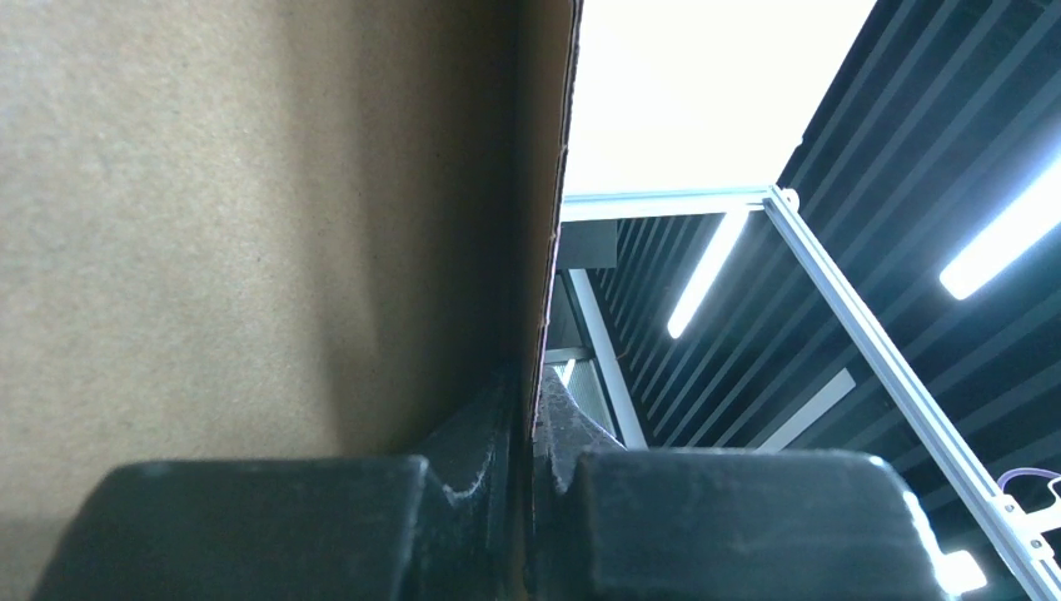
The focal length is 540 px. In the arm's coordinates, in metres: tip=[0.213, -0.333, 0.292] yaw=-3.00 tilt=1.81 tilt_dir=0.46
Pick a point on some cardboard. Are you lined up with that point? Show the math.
Cardboard: pixel (282, 162)
Spot straight below the gripper: (402, 387)
Gap right in the image ≈ -0.017 m
Gap up in the image ≈ -0.056 m (measured parallel to the ground, though from here the point appears above the landing spot)
Image right, in the arm's axes = (cos(yaw), sin(yaw)) = (cos(-3.00), sin(-3.00)) = (-0.990, -0.141)
Image up, in the arm's axes = (-sin(yaw), cos(yaw)) = (0.141, -0.990)
Move = gap right × image right + gap up × image up = -0.017 × (-0.990, -0.141) + (-0.056) × (0.141, -0.990) = (0.009, 0.058) m
Goal = tip + move = (0.213, -0.333) + (0.009, 0.058) = (0.222, -0.275) m
Distance to move = √(0.009² + 0.058²) = 0.059 m
Lined up (within 0.02 m)? 0.059 ≥ 0.02, so no
